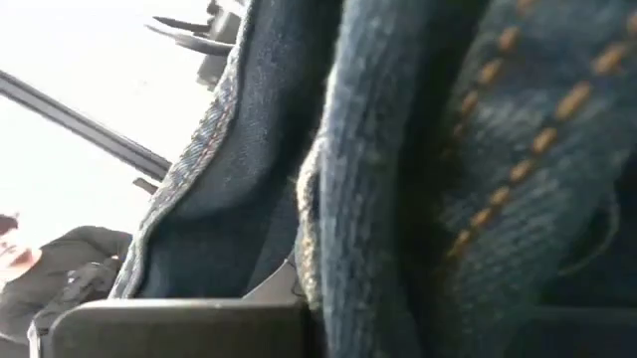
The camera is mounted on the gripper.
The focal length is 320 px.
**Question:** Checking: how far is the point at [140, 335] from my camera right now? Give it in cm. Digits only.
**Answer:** 3.5

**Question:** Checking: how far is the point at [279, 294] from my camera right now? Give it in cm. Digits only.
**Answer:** 6.0

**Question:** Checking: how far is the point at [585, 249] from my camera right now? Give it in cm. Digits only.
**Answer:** 6.1

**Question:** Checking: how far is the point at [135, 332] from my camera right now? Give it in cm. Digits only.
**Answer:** 3.6

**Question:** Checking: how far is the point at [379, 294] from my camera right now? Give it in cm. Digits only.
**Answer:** 5.9

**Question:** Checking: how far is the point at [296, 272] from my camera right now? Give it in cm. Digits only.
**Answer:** 6.7

